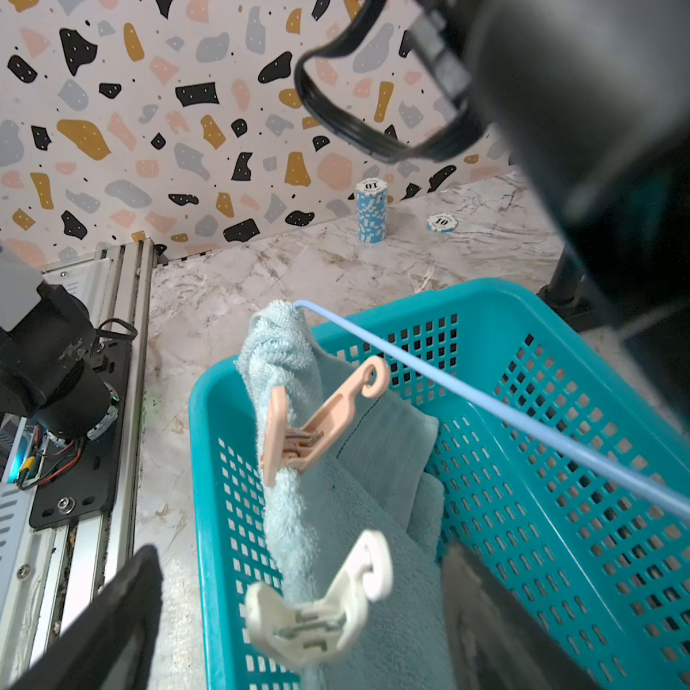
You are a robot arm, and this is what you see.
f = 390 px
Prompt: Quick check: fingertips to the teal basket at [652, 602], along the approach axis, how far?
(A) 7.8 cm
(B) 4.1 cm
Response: A

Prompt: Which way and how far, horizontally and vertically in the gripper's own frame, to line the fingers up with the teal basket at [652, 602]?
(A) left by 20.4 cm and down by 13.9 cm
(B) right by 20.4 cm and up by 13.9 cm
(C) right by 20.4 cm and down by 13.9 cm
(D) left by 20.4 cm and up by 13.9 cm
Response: C

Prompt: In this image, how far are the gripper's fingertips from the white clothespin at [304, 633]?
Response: 2.4 cm

